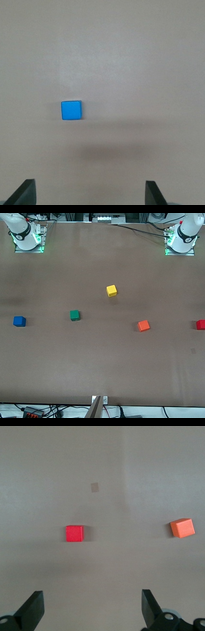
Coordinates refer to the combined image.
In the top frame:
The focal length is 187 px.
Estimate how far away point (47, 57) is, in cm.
52.4
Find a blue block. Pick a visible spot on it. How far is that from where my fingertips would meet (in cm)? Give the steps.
Where the fingertips would meet: at (92, 184), depth ~ 16.4 cm
Blue block: at (71, 109), depth ~ 49.9 cm
Forward = object depth - fingertip depth = 49.9 - 16.4 = 33.5 cm
Right of the fingertips ~ -7.7 cm
Down from the fingertips ~ -7.8 cm
Straight-line distance = sqrt(forward**2 + right**2 + down**2) = sqrt(33.5**2 + (-7.7)**2 + (-7.8)**2) = 35.2 cm
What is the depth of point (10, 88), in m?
0.536
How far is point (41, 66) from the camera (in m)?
0.528
